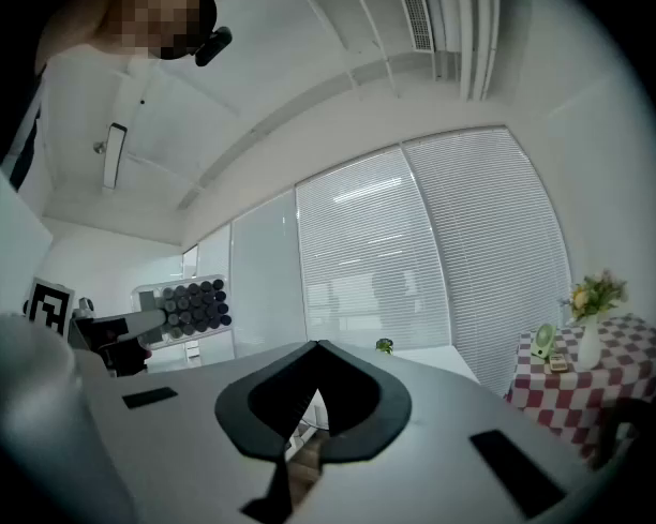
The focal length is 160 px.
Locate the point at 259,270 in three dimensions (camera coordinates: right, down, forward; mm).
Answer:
(-680, 88, 1540)

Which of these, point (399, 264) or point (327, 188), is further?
point (327, 188)

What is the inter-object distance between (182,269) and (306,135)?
326.4cm

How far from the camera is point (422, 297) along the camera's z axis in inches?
36.96

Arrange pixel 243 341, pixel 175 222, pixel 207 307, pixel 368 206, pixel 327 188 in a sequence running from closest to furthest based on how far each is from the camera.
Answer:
1. pixel 207 307
2. pixel 368 206
3. pixel 327 188
4. pixel 243 341
5. pixel 175 222

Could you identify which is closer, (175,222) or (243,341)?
(243,341)

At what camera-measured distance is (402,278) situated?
39.72 inches

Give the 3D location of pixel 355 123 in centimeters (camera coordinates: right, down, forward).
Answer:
(26.9, -132.4, 125.4)

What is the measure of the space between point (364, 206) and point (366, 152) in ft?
1.645

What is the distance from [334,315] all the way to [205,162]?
269.9cm

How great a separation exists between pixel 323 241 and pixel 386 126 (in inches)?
46.07

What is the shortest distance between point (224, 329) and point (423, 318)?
1.070 meters

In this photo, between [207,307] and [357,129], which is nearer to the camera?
[207,307]

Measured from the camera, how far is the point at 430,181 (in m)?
0.972

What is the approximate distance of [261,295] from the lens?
59.03 inches

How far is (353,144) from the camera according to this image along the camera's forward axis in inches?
49.01

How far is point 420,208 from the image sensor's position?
998mm

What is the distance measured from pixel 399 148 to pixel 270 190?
1315mm

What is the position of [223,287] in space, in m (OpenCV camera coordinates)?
(-0.173, 0.043, 0.239)

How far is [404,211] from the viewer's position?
3.426ft

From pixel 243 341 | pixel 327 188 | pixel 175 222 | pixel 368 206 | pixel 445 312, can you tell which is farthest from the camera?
pixel 175 222

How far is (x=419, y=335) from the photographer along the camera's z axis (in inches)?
35.90

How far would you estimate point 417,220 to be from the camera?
100.1cm
